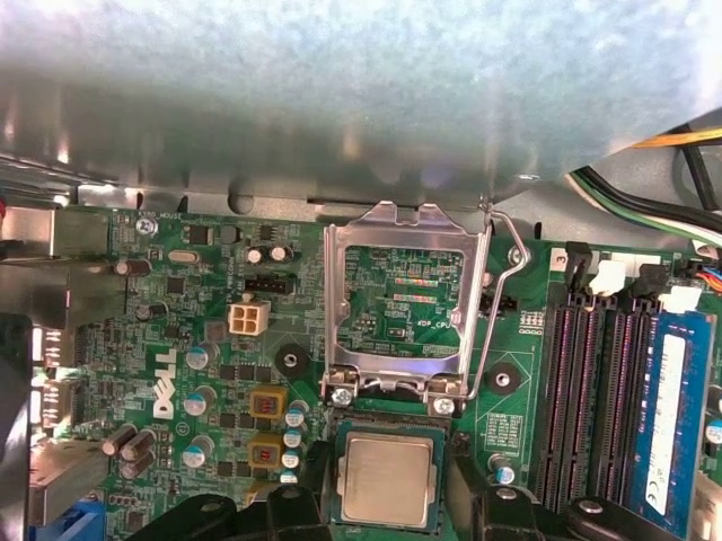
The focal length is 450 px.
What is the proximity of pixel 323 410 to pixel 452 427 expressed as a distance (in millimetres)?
47

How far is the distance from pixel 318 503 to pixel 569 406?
0.092 m

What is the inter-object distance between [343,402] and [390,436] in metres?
0.020

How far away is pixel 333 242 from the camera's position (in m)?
0.133

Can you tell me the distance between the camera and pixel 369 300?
0.158 meters

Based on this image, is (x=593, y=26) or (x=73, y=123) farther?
(x=73, y=123)

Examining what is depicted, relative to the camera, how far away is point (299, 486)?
0.364 ft

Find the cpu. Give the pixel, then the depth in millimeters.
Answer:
[386, 479], 153 millimeters

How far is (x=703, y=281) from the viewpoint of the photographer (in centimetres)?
15.0

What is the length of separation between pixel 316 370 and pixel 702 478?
0.442 feet

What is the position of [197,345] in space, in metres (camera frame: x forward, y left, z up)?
(0.161, 0.058, -0.025)

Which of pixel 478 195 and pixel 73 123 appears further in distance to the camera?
pixel 478 195

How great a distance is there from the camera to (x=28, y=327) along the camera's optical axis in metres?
0.113

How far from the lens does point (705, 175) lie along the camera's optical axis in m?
0.155

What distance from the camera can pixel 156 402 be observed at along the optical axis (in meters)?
0.165

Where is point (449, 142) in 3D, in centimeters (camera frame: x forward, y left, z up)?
(6.7, -1.4, 2.0)

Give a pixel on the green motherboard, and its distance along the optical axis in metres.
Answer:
[204, 327], 0.159 metres

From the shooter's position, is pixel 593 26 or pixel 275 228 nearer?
pixel 593 26

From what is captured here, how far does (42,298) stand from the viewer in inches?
5.31
